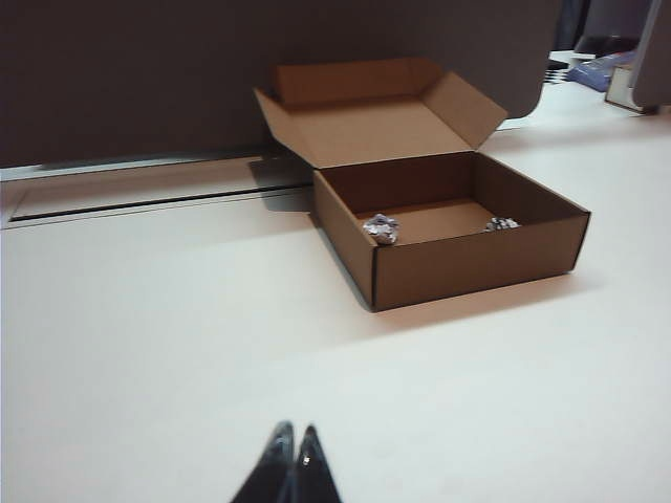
**Question:** distance from camera to the point at (470, 386) (cm)? No need to be exact. Number only.
**Answer:** 33

**Question:** distance from camera to the point at (470, 110) (cm)? No need to be exact. Number only.
**Answer:** 61

**Question:** distance from camera to the point at (340, 452) (cm)? No need to be exact. Number only.
**Answer:** 28

**Question:** distance from camera to the point at (451, 444) (cm)? No need to be exact. Number only.
**Answer:** 29

